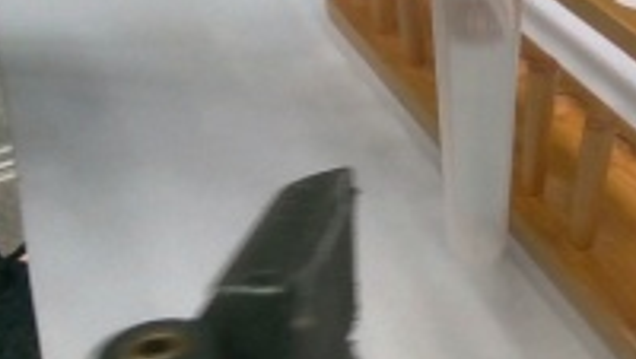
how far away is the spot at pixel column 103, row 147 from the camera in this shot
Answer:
I'd say 326 millimetres.
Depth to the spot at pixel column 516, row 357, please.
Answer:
Maybe 220 millimetres.
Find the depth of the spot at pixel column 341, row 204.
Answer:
94 millimetres from the camera.
